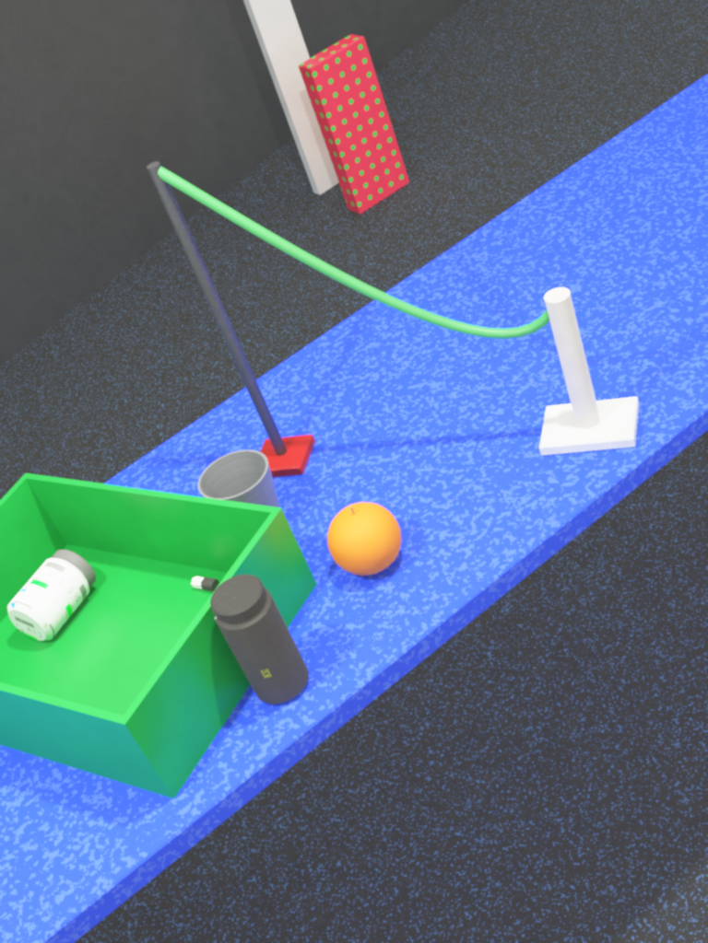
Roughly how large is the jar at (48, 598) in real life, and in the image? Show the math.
Actual size ≈ 11.1 cm
Endpoints: (21, 631), (82, 558)
Apparent size = √((82 − 21)² + (631 − 558)²) = 95 px
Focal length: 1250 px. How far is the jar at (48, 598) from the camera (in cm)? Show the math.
Depth = focal length × actual size / apparent size = 1250 × 11.1 / 95 = 146.1 cm
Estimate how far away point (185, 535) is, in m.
1.47
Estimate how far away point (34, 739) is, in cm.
131.8
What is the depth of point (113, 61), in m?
4.07
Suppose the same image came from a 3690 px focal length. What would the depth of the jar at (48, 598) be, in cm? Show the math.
Depth = focal length × actual size / apparent size = 3690 × 11.1 / 95 = 431.1 cm
